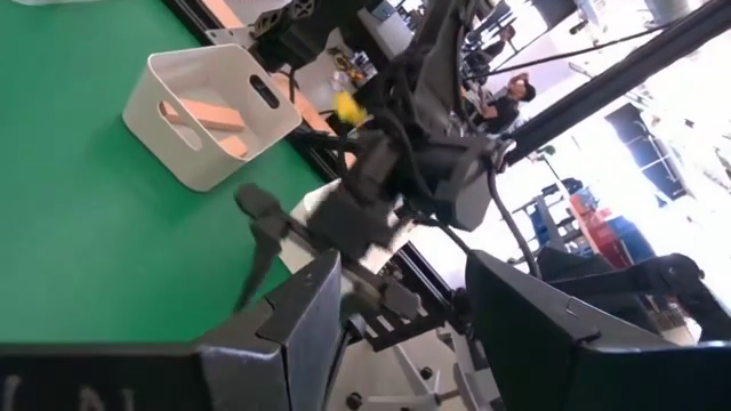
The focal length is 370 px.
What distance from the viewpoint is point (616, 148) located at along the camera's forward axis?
3.890 metres

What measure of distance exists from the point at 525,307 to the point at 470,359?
4.824 feet

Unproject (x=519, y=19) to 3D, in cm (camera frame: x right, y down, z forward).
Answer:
(165.4, -207.9, 403.0)

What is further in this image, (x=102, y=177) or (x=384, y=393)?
(x=384, y=393)

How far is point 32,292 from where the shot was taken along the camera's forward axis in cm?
26.4

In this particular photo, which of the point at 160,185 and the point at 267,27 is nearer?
the point at 160,185

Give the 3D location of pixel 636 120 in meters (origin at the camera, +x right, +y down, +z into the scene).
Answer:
(2.813, -0.931, 3.840)

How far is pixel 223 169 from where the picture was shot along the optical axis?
39.9 centimetres

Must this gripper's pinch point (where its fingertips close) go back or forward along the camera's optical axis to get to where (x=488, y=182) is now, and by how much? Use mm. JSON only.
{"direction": "forward", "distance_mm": 179}

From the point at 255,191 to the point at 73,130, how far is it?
0.206 meters

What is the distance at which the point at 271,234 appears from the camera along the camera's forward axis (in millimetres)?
294

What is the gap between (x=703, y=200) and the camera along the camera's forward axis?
334.5cm

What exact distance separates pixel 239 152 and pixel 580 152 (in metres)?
4.467

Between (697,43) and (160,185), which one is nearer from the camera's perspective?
(160,185)

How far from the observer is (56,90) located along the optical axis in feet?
1.175

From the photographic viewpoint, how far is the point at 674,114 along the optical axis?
3.452 m

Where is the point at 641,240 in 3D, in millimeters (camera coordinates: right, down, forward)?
(2417, 275, 3246)

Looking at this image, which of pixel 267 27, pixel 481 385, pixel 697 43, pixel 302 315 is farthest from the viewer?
pixel 481 385

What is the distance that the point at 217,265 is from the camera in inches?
15.61

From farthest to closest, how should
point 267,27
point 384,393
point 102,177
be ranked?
point 384,393
point 267,27
point 102,177

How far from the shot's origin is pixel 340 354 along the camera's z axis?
1.556 feet

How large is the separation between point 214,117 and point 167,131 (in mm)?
113

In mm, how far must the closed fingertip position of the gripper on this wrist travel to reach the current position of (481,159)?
192

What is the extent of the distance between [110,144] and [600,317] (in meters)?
0.440

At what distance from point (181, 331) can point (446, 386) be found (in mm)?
1677

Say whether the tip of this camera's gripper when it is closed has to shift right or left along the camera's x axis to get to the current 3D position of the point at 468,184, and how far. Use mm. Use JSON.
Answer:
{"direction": "right", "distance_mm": 64}

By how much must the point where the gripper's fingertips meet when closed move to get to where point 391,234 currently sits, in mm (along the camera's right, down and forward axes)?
(7, 0, 170)
